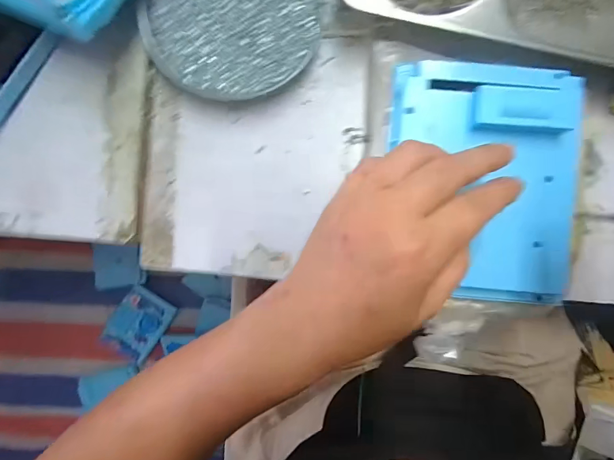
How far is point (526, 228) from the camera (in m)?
0.235
